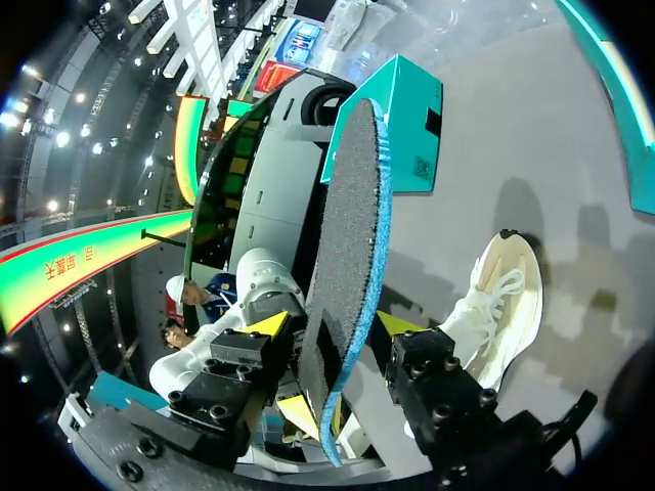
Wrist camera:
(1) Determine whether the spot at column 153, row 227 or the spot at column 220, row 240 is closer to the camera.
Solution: the spot at column 220, row 240
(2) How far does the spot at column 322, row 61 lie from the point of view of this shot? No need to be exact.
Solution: 15 feet
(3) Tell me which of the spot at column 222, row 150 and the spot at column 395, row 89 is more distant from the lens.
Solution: the spot at column 222, row 150
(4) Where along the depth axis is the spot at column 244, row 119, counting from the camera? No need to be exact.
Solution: 7 feet
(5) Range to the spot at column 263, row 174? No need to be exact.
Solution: 8 feet
